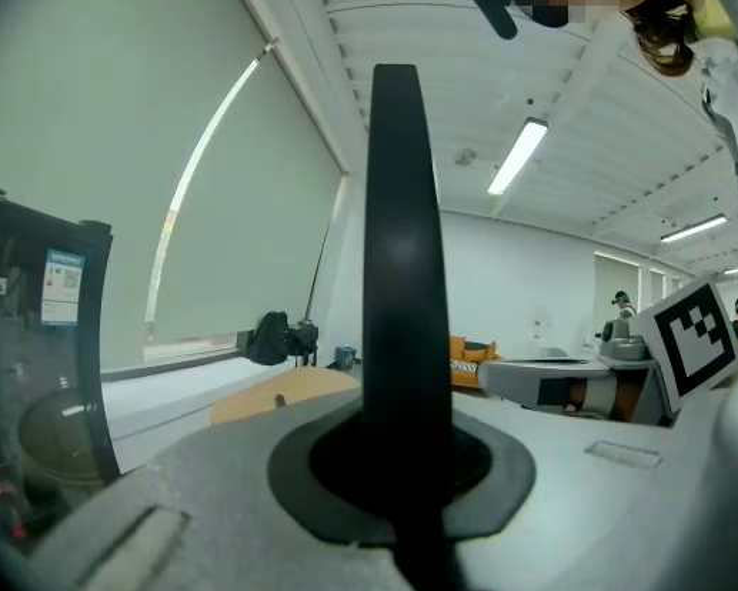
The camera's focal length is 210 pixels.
Please tell me the depth of the surface at (289,140) as seen from the camera.
A. 0.58 m
B. 0.92 m
C. 1.45 m
Answer: C
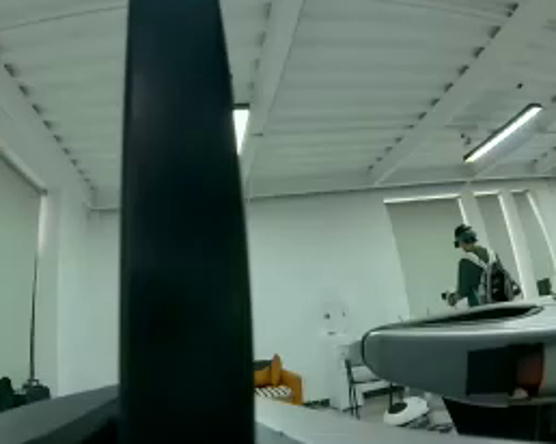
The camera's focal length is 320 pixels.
Please tell me the depth of the surface at (272,326) as seen from the camera.
A. 2.31 m
B. 3.88 m
Answer: B
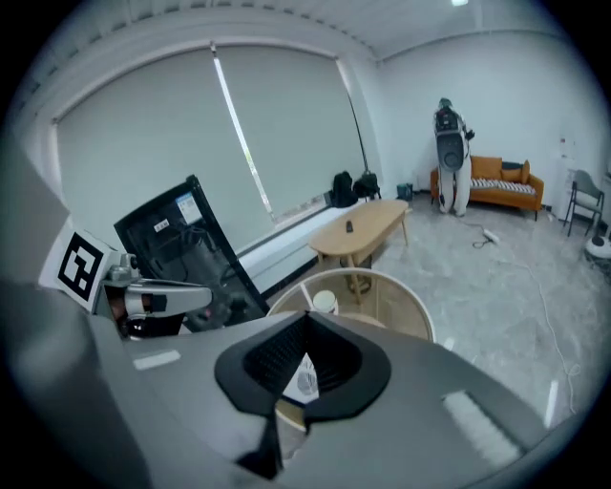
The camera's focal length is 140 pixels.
Please tell me the depth of the surface at (274,155) as seen from the camera.
A. 1.23 m
B. 2.64 m
Answer: A
